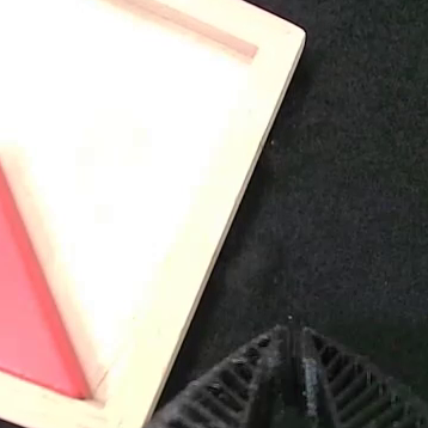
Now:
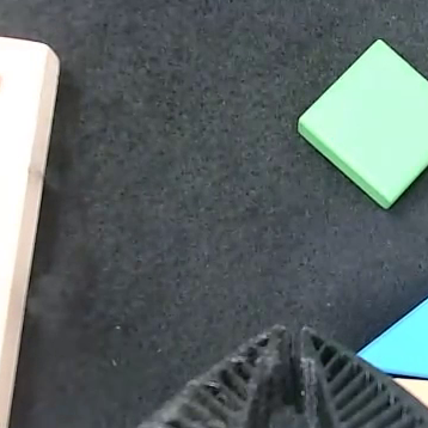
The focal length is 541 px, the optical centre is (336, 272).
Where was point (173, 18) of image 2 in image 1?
[414, 38]
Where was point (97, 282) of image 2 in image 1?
[282, 268]
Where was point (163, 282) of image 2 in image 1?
[341, 286]
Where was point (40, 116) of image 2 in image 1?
[278, 97]
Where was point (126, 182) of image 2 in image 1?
[332, 181]
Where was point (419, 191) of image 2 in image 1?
out of view
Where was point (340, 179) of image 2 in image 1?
out of view
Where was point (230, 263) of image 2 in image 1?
[406, 287]
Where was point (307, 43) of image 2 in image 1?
out of view
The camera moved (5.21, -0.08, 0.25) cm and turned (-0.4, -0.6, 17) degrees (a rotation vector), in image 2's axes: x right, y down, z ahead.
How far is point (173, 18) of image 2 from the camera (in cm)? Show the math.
Same point in image 1: (414, 38)
Lens distortion: small
Corrected for the turn = (414, 38) rotated by (0.4, 0.6, -17) degrees = (347, 20)
Shift in x = 347 − 173 = 174 px
Pixels from centre = 347 − 336 = 11 px
Depth = (focal length × move right − pixels from centre × move ahead) / shift = (541 × 5.21 − 11 × 0.25) / 174 = (2818.61 − 2.75) / 174 = 2815.86 / 174 = 16.2 cm
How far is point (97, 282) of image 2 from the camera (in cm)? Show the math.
Same point in image 1: (282, 268)
Lens distortion: small
Corrected for the turn = (282, 268) rotated by (0.4, 0.6, -17) degrees = (288, 279)
Shift in x = 288 − 97 = 191 px
Pixels from centre = 288 − 336 = -48 px
Depth = (focal length × move right − pixels from centre × move ahead) / shift = (541 × 5.21 − (-48) × 0.25) / 191 = (2818.61 − (-12)) / 191 = 2830.61 / 191 = 14.8 cm
